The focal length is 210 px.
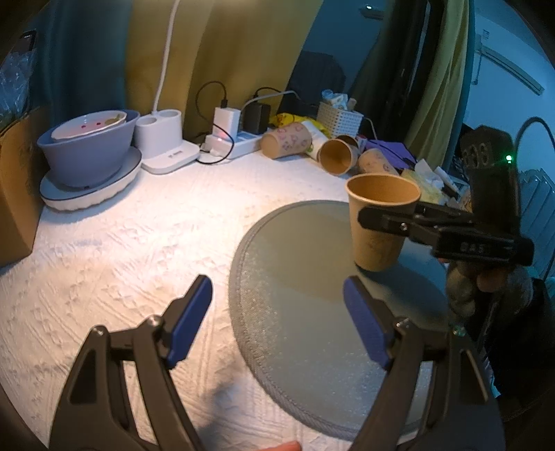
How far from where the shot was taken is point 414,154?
0.969 meters

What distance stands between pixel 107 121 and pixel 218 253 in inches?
10.47

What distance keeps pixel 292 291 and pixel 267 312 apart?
32 millimetres

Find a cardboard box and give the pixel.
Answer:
(14, 180)

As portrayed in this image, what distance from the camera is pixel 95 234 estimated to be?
166 millimetres

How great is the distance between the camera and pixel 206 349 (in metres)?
0.126

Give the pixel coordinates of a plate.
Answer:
(92, 196)

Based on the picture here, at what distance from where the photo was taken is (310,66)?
0.648 meters

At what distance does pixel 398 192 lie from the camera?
191 millimetres

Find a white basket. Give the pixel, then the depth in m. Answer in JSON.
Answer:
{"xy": [340, 118], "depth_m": 0.474}

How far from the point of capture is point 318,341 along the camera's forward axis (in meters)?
0.147

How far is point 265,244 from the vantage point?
0.218m

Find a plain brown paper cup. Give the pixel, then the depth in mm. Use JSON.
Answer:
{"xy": [377, 249], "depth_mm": 183}

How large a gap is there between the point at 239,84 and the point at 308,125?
171 millimetres

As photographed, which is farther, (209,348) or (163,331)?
(209,348)

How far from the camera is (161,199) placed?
23.6cm

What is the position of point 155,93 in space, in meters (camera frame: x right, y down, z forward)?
(-0.196, -0.214, 0.255)

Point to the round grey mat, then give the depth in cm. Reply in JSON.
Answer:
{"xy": [312, 277], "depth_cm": 19.7}

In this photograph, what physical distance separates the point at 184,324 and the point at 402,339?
8.7 centimetres

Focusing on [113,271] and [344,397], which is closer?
[344,397]

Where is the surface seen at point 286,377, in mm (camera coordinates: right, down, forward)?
(7, 105, 120)
